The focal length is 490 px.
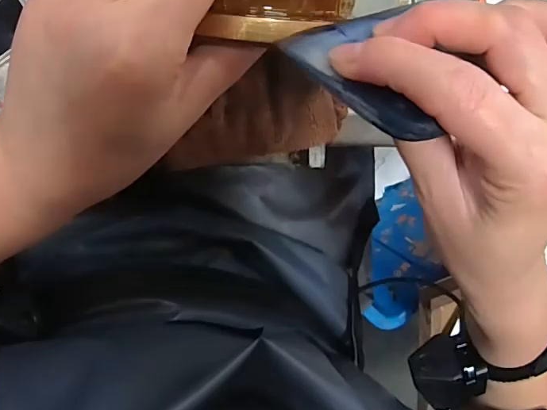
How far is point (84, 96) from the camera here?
0.458 feet

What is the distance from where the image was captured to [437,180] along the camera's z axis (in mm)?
173

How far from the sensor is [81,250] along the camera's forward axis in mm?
310

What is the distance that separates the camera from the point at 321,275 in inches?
15.19

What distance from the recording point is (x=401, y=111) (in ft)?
0.49

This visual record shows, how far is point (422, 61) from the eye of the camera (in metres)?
0.14

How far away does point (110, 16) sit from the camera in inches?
5.12

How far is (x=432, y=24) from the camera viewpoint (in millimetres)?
147
